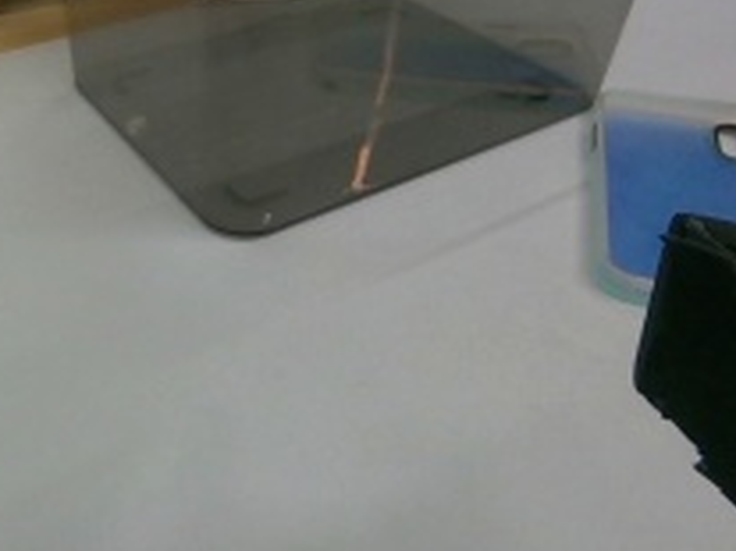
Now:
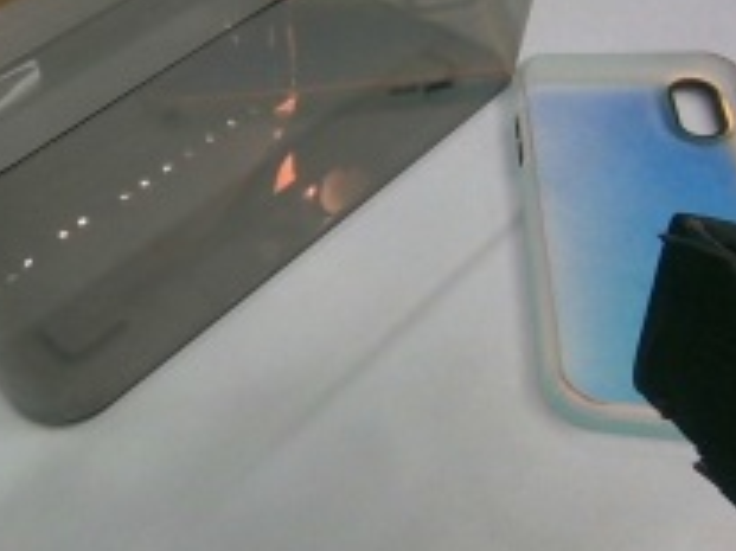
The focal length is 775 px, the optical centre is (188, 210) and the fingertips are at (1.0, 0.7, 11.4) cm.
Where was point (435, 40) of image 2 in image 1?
[537, 74]
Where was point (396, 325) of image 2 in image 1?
[486, 227]
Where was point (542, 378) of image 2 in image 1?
[593, 267]
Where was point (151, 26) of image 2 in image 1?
[314, 36]
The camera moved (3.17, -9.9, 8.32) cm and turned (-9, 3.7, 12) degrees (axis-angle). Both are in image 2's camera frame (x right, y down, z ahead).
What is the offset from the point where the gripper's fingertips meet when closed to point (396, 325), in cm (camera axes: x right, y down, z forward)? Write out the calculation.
Same point in image 1: (486, 227)
Lens distortion: small
Corrected for the turn = (486, 227) rotated by (9, -3.7, -12) degrees = (418, 49)
Disparity in y = 49 − 325 = -276 px
Pixels from centre = 49 − 210 = -161 px
Depth = (focal length × move down − pixels from centre × move ahead) / disparity = (775 × (-9.9) − (-161) × 8.32) / (-276) = (-7672.5 − (-1339.52)) / (-276) = -6332.98 / (-276) = 22.9 cm
Right of the camera = (x − centre x) × depth / focal length = (396 − 188) × 22.9 / 775 = 6.1 cm
Down from the camera = (y − centre y) × depth / focal length = (325 − 210) × 22.9 / 775 = 3.4 cm
From the fingertips = (right, down, depth) − fingertips = (6.1, 3.4, 22.9) − (1.0, 0.7, 11.4) = (5.1, 2.7, 11.5) cm
Between the fingers? no
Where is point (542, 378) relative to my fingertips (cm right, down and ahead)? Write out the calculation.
Same point in image 1: (593, 267)
Lens distortion: small
Corrected for the turn = (593, 267) rotated by (9, -3.7, -12) degrees = (525, 67)
Disparity in y = 67 − 378 = -311 px
Pixels from centre = 67 − 210 = -143 px
Depth = (focal length × move down − pixels from centre × move ahead) / disparity = (775 × (-9.9) − (-143) × 8.32) / (-311) = (-7672.5 − (-1189.76)) / (-311) = -6482.74 / (-311) = 20.8 cm
Right of the camera = (x − centre x) × depth / focal length = (542 − 188) × 20.8 / 775 = 9.5 cm
Down from the camera = (y − centre y) × depth / focal length = (378 − 210) × 20.8 / 775 = 4.5 cm
From the fingertips = (right, down, depth) − fingertips = (9.5, 4.5, 20.8) − (1.0, 0.7, 11.4) = (8.5, 3.8, 9.4) cm
Between the fingers? no
